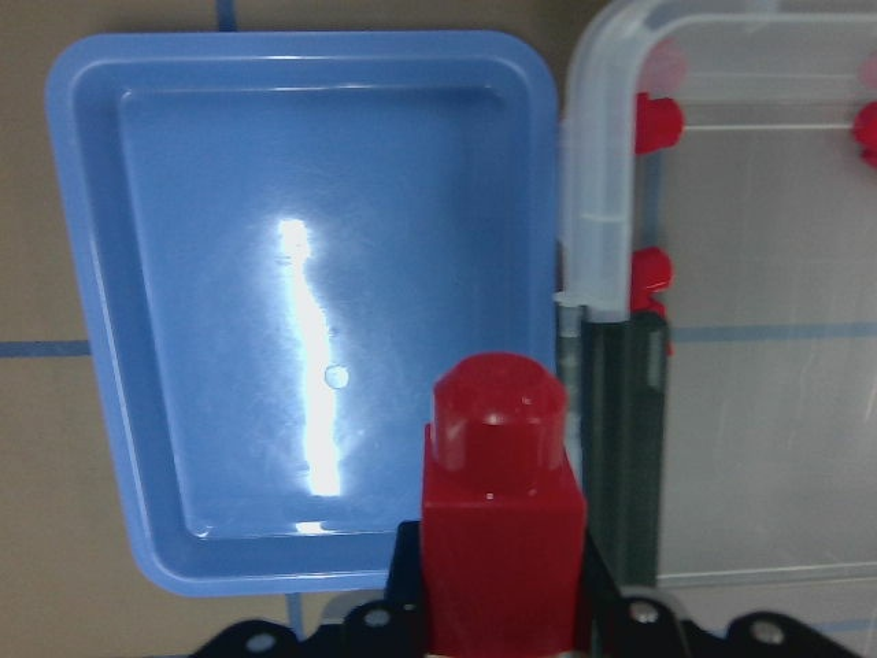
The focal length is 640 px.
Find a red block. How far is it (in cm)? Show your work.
Location: (502, 528)
Endpoints: (422, 505), (585, 505)
Apparent span = 585 - 422 = 163 px
True span ≈ 3.1 cm
Depth = focal length * true span / apparent span = 640 * 3.1 / 163 = 12.2 cm
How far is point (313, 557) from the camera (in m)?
0.42
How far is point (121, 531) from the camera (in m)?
0.42
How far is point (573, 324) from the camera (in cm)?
22.2
